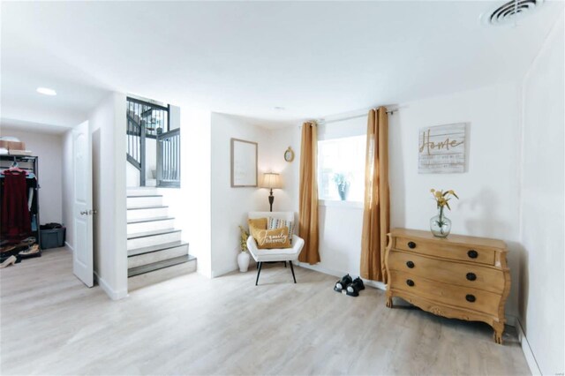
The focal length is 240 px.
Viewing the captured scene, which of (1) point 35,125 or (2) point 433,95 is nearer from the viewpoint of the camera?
(2) point 433,95

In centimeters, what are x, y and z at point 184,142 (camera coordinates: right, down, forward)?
(-154, -71, 375)

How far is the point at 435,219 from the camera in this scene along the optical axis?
241 centimetres

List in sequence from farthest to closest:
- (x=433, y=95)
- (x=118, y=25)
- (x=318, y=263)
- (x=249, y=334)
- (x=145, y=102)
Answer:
(x=145, y=102), (x=318, y=263), (x=433, y=95), (x=249, y=334), (x=118, y=25)

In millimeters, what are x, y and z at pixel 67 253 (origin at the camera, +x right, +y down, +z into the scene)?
(-3867, 1183, 4309)

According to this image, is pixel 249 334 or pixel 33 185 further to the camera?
pixel 33 185

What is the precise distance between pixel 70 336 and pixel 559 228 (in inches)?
143

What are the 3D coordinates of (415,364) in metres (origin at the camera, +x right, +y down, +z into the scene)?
(0.98, 1.30, 1.76)

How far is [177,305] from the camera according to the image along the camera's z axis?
256 cm

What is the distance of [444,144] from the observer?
2578 mm

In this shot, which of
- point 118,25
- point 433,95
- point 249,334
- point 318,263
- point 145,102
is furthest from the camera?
point 145,102

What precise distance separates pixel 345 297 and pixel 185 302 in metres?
1.81

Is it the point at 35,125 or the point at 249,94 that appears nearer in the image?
the point at 249,94

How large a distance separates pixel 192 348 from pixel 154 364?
272mm

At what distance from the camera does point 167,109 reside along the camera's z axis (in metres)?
5.38

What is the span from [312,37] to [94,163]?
319cm

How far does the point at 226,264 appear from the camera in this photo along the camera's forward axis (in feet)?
11.5

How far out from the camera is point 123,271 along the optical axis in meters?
2.71

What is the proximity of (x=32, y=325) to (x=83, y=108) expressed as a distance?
259 centimetres

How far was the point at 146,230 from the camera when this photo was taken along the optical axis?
377 cm

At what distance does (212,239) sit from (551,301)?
3.23 metres

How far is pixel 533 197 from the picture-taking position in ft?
6.14

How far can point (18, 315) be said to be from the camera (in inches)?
91.8
